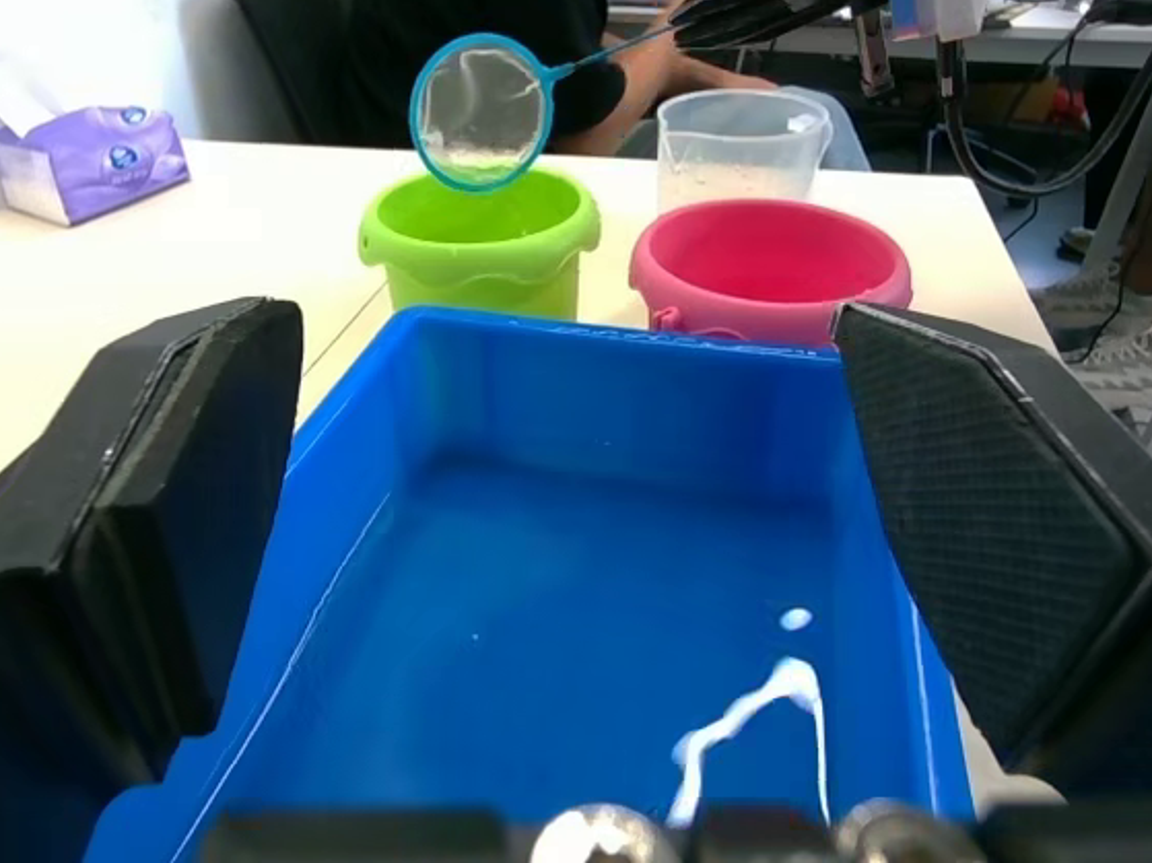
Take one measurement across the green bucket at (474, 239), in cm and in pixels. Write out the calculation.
True span ≈ 10.6 cm
Edges: (361, 232), (594, 247)
Span in pixels = √((594 − 361)² + (247 − 232)²) = 233 px
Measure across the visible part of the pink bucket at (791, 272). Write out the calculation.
True span ≈ 10.9 cm
Edges: (634, 259), (909, 282)
Span in pixels = √((909 − 634)² + (282 − 259)²) = 276 px
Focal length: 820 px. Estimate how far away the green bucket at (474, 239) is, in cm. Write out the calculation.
Depth = focal length × true span / span in pixels = 820 × 10.6 / 233 = 37.3 cm
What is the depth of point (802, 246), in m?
0.381
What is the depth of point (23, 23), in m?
0.742
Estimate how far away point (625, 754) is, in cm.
23.5
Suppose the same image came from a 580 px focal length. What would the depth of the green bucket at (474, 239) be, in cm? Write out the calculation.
Depth = focal length × true span / span in pixels = 580 × 10.6 / 233 = 26.4 cm
